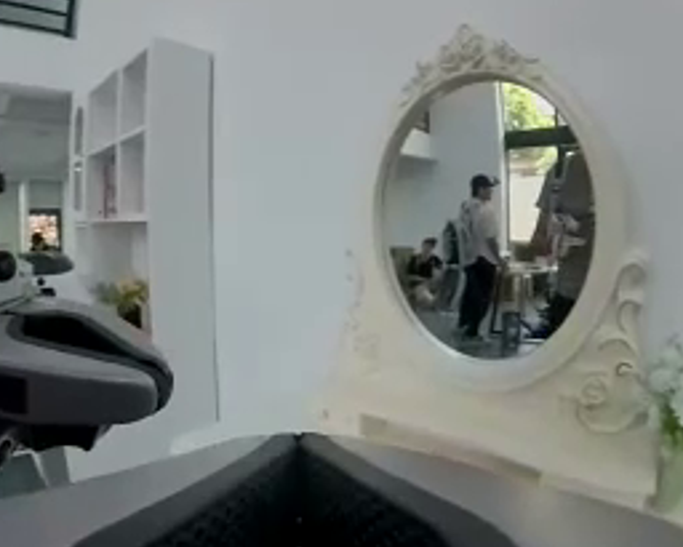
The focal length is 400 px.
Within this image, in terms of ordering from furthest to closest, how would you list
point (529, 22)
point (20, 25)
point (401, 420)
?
1. point (20, 25)
2. point (401, 420)
3. point (529, 22)

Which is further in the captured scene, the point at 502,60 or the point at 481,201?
the point at 481,201

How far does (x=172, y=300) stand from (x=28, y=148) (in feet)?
11.949

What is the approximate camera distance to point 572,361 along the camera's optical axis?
0.688 meters

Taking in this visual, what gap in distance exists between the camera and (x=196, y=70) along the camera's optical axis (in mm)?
1335

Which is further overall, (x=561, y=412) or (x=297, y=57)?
(x=297, y=57)

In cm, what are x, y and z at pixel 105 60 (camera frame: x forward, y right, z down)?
(218.7, -156.3, -140.2)

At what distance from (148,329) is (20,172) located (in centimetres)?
328.7

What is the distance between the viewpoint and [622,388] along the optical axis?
0.627m

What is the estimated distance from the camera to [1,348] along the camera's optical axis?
0.148 meters

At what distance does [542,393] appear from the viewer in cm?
72.9

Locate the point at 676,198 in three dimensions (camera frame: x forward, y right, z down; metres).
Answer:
(0.553, 0.543, -0.105)

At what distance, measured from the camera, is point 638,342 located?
0.610m

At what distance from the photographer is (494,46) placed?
2.218ft

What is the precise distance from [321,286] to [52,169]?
4.089 metres

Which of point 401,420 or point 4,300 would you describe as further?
point 401,420

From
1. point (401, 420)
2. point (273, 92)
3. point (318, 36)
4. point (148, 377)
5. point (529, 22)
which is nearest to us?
point (148, 377)

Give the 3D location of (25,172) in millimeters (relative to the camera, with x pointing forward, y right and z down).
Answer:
(3429, -3321, -1002)

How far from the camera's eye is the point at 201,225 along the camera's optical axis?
1.418 m

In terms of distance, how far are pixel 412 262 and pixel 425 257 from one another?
3.6cm

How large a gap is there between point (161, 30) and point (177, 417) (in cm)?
175.1

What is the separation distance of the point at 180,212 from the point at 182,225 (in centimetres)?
4.9

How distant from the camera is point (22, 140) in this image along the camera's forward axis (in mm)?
3339
